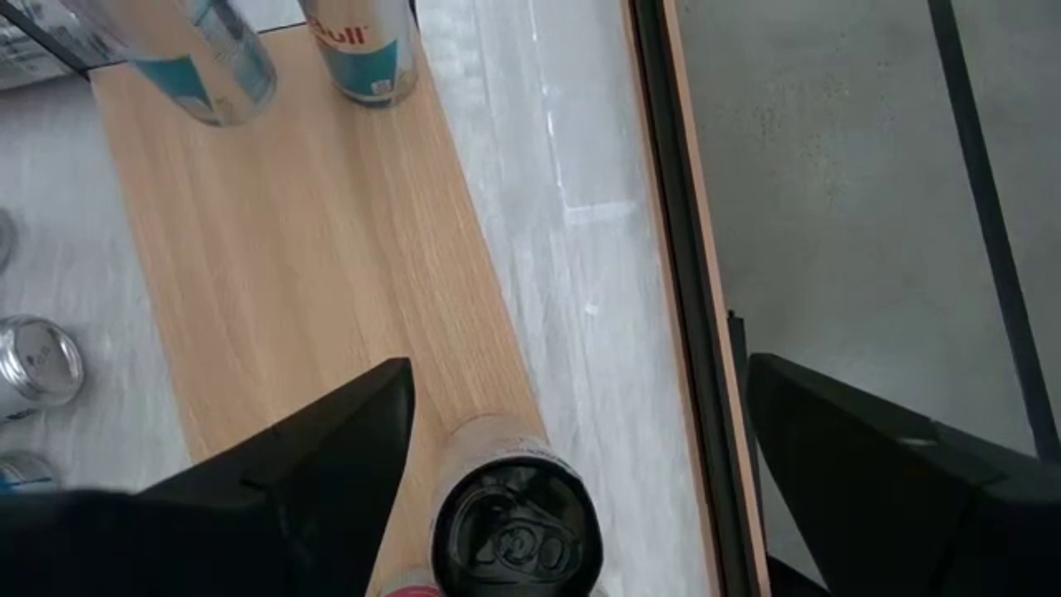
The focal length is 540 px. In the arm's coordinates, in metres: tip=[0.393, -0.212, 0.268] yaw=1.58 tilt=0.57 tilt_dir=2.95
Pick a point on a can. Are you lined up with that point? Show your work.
Can: at (42, 372)
Going straight down, the gripper lands at: (496, 401)
Error right in the image ≈ -0.257 m
Error up in the image ≈ 0.013 m
Image right, in the arm's axes = (cos(yaw), sin(yaw)) = (cos(1.58), sin(1.58)) = (-0.009, 1.000)
Image up, in the arm's axes = (-sin(yaw), cos(yaw)) = (-1.000, -0.009)
Move = error right × image right + error up × image up = -0.257 × (-0.009, 1.000) + 0.013 × (-1.000, -0.009) = (-0.011, -0.257) m
New position = tip + move = (0.393, -0.212) + (-0.011, -0.257) = (0.382, -0.469) m
Distance to move = √((-0.011)² + (-0.257)²) = 0.257 m
Lined up (within 0.02 m)? 0.257 ≥ 0.02, so no
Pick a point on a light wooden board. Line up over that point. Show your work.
Light wooden board: at (315, 259)
Going straight down, the gripper lands at: (496, 401)
Error right in the image ≈ -0.110 m
Error up in the image ≈ 0.082 m
Image right, in the arm's axes = (cos(yaw), sin(yaw)) = (cos(1.58), sin(1.58)) = (-0.009, 1.000)
Image up, in the arm's axes = (-sin(yaw), cos(yaw)) = (-1.000, -0.009)
Move = error right × image right + error up × image up = -0.110 × (-0.009, 1.000) + 0.082 × (-1.000, -0.009) = (-0.081, -0.111) m
New position = tip + move = (0.393, -0.212) + (-0.081, -0.111) = (0.312, -0.323) m
Distance to move = √((-0.081)² + (-0.111)²) = 0.137 m
Lined up to begin with (within 0.02 m)? 0.137 ≥ 0.02, so no
